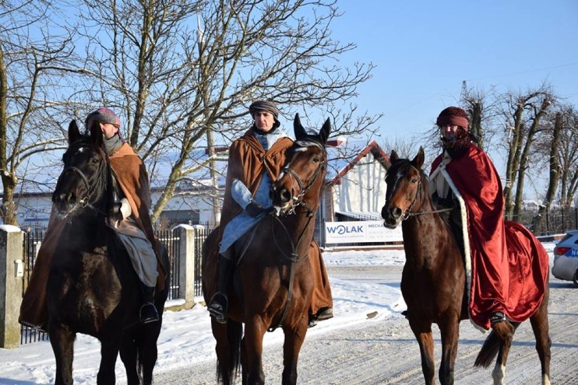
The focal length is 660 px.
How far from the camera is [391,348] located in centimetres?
956

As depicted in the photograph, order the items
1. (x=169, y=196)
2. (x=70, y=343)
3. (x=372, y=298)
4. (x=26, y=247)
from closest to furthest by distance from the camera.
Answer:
1. (x=70, y=343)
2. (x=26, y=247)
3. (x=169, y=196)
4. (x=372, y=298)

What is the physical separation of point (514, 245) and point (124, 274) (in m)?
4.13

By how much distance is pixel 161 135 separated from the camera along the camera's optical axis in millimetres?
12445

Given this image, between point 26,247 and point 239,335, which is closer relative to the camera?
point 239,335

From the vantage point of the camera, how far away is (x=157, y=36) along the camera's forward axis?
12.4 metres

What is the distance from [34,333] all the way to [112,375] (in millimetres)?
5283

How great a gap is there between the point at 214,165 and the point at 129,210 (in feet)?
26.4

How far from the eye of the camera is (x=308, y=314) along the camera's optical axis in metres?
6.00

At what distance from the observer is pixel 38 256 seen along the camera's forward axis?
604cm

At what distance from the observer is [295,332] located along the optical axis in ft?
18.7

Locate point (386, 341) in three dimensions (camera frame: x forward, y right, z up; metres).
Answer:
(10.19, 1.51, -2.31)

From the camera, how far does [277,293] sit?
5.47 m

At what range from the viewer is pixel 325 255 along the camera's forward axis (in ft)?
107

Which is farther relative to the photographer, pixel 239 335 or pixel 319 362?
pixel 319 362

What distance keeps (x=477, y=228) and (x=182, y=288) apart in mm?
8215

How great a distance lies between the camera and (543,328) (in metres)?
7.39

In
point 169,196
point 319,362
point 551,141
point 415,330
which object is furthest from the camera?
point 551,141

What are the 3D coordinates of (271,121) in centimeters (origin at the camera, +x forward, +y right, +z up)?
(641, -17, 69)

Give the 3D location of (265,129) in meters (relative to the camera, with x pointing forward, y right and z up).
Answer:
(6.39, -0.23, 0.61)

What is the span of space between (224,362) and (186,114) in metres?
6.62

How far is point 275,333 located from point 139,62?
5715 millimetres

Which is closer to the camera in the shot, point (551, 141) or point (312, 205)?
point (312, 205)
